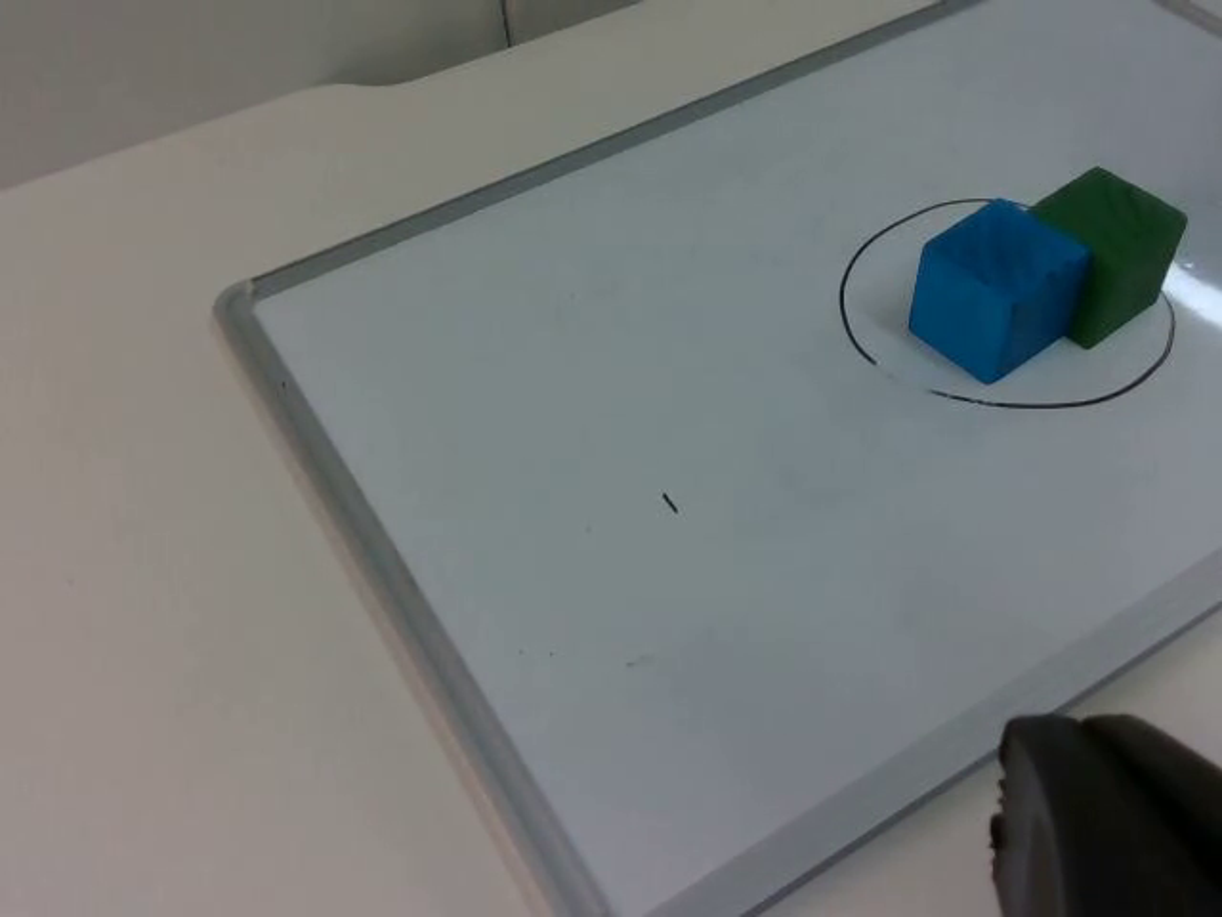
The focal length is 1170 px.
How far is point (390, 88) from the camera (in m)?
0.71
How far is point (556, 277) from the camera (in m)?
0.59
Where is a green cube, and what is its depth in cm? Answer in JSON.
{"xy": [1131, 230], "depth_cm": 50.3}
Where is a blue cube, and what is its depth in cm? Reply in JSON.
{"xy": [999, 277], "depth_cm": 48.7}
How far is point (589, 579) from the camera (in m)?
0.47
